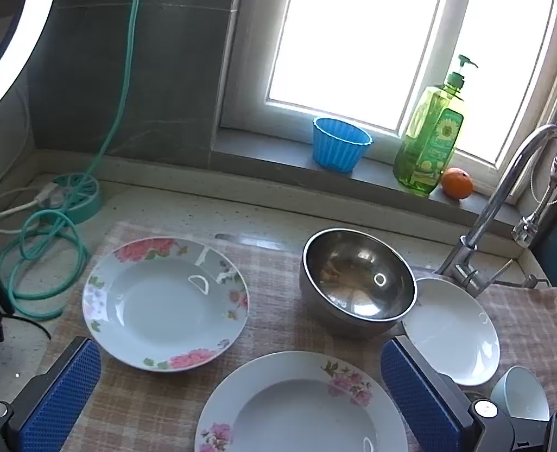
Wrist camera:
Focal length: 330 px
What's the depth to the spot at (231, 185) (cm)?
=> I'd estimate 58.0cm.
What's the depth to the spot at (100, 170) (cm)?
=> I'd estimate 54.5cm.
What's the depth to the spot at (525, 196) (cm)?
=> I'd estimate 71.6cm.
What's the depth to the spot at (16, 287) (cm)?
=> I'd estimate 33.7cm.
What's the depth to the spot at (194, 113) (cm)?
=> I'd estimate 50.9cm.
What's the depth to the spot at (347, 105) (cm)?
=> I'd estimate 66.1cm.
